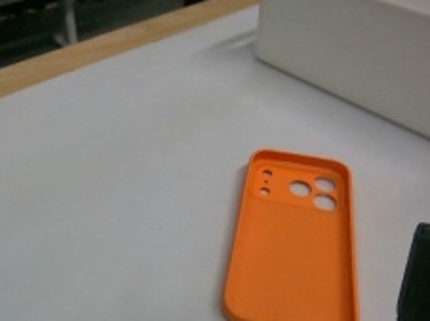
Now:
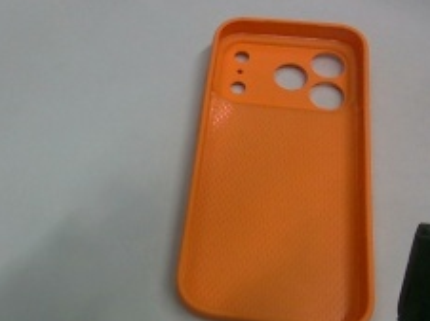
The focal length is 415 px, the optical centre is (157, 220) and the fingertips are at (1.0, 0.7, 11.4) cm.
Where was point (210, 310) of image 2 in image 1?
[246, 317]
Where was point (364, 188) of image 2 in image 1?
[351, 256]
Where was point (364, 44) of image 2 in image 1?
[349, 172]
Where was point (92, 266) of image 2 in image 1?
[158, 290]
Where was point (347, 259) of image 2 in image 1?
[341, 298]
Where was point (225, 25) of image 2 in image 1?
[256, 153]
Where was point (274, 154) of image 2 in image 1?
[290, 233]
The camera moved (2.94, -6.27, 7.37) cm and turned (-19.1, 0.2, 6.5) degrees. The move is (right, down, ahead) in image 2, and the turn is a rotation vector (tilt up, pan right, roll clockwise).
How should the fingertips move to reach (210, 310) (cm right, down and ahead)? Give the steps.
In image 1: (246, 317)
Lens distortion: small
Without the rotation = (246, 317) rotated by (19.1, -0.2, -6.5) degrees = (245, 167)
Disparity in y = 167 - 310 = -143 px
Pixels from centre = 167 - 220 = -53 px
Depth = (focal length * move down - pixels from centre * move ahead) / disparity = (415 * (-6.27) - (-53) * 7.37) / (-143) = (-2602.05 - (-390.61)) / (-143) = -2211.44 / (-143) = 15.5 cm
Right of the camera = (x - centre x) * depth / focal length = (210 - 157) * 15.5 / 415 = 2.0 cm
Down from the camera = (y - centre y) * depth / focal length = (310 - 220) * 15.5 / 415 = 3.4 cm
Offset = (right, down, depth) - fingertips = (2.0, 3.4, 15.5) - (1.0, 0.7, 11.4) = (1.0, 2.7, 4.1) cm
Would the fingertips close on that exact spot? no
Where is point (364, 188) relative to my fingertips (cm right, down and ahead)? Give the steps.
In image 1: (351, 256)
Lens distortion: small
Without the rotation = (351, 256) rotated by (19.1, -0.2, -6.5) degrees = (351, 92)
Disparity in y = 92 - 188 = -96 px
Pixels from centre = 92 - 220 = -128 px
Depth = (focal length * move down - pixels from centre * move ahead) / disparity = (415 * (-6.27) - (-128) * 7.37) / (-96) = (-2602.05 - (-943.36)) / (-96) = -1658.69 / (-96) = 17.3 cm
Right of the camera = (x - centre x) * depth / focal length = (364 - 157) * 17.3 / 415 = 8.6 cm
Down from the camera = (y - centre y) * depth / focal length = (188 - 220) * 17.3 / 415 = -1.3 cm
Offset = (right, down, depth) - fingertips = (8.6, -1.3, 17.3) - (1.0, 0.7, 11.4) = (7.6, -2.0, 5.9) cm
Would the fingertips close on that exact spot? no
